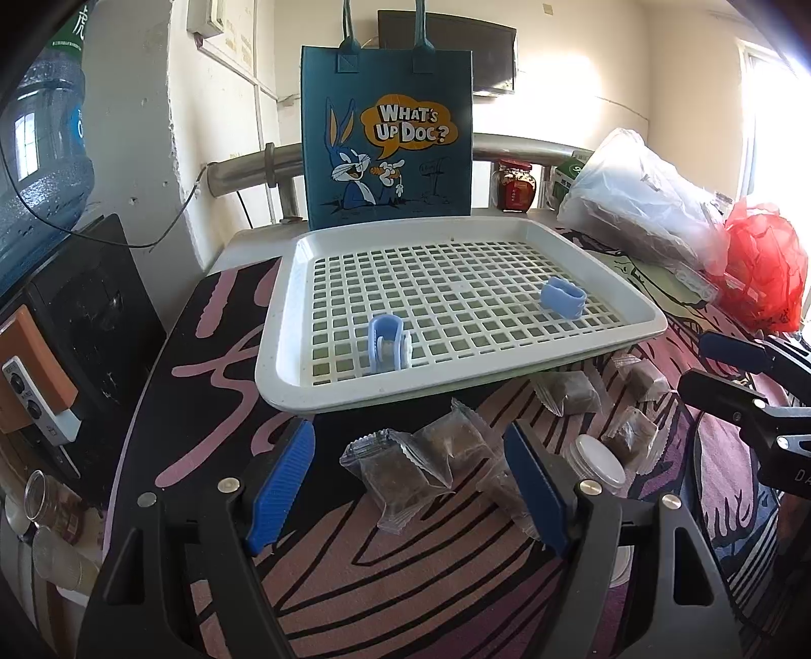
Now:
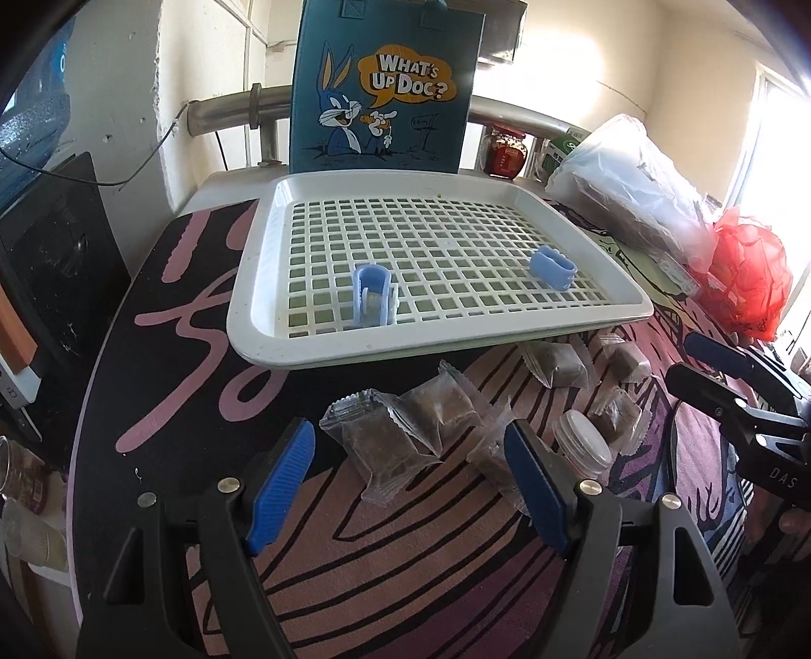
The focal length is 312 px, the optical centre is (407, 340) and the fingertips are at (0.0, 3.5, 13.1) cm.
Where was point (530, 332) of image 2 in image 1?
[541, 363]
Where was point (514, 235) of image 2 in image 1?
[526, 270]
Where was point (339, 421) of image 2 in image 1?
[357, 458]
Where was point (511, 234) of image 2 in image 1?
[523, 269]
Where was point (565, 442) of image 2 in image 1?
[575, 468]
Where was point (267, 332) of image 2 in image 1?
[293, 382]
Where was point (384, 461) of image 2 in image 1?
[397, 492]
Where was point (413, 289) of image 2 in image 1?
[428, 334]
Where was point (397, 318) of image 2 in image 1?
[412, 362]
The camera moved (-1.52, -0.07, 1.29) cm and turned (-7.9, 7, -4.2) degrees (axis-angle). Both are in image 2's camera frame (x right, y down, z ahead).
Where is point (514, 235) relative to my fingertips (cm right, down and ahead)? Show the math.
Same point in image 1: (526, 270)
Lens distortion: small
With the camera's turn undone = (526, 270) rotated by (7.9, -7, 4.2) degrees = (494, 235)
Shift in x = 494 - 514 = -20 px
Pixels from centre = 494 - 407 = 87 px
Depth = (focal length * move right - pixels from centre * move ahead) / shift = (312 * (-1.52) - 87 * 1.29) / (-20) = (-474.24 - 112.23) / (-20) = -586.47 / (-20) = 29.3 cm
Right of the camera: about 11.0 cm
Down from the camera: about -10.7 cm
Offset = (right, down, depth) - fingertips = (11.0, -10.7, 29.3) - (0.0, 3.5, 13.1) = (11.0, -14.2, 16.2) cm
Between the fingers? no
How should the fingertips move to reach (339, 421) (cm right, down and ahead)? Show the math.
Same point in image 1: (357, 458)
Lens distortion: small
With the camera's turn undone = (357, 458) rotated by (7.9, -7, 4.2) degrees = (313, 408)
Shift in x = 313 - 339 = -26 px
Pixels from centre = 313 - 407 = -94 px
Depth = (focal length * move right - pixels from centre * move ahead) / shift = (312 * (-1.52) - (-94) * 1.29) / (-26) = (-474.24 - (-121.26)) / (-26) = -352.98 / (-26) = 13.6 cm
Right of the camera: about -3.1 cm
Down from the camera: about 3.7 cm
Offset = (right, down, depth) - fingertips = (-3.1, 3.7, 13.6) - (0.0, 3.5, 13.1) = (-3.1, 0.2, 0.5) cm
Between the fingers? maybe
